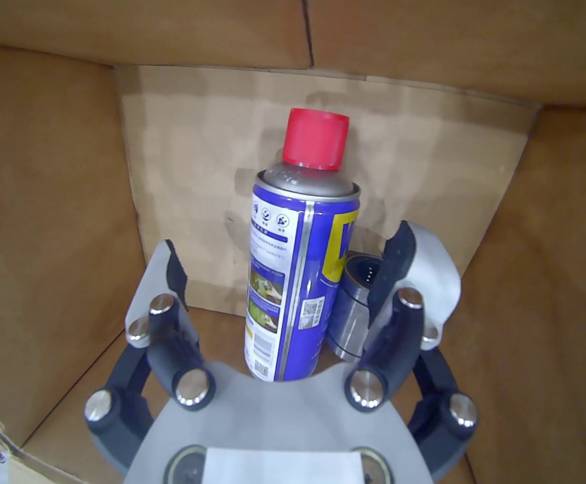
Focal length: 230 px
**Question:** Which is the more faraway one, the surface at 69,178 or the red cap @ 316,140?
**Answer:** The surface at 69,178.

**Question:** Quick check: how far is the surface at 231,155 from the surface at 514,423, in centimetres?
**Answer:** ~24.2 cm.

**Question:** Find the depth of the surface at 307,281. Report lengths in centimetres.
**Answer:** ~12.4 cm.

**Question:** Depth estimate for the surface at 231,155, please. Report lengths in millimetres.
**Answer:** ~163 mm.

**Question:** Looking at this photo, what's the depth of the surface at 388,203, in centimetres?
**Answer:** ~16.6 cm.

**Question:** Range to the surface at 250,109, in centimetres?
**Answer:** ~14.7 cm.

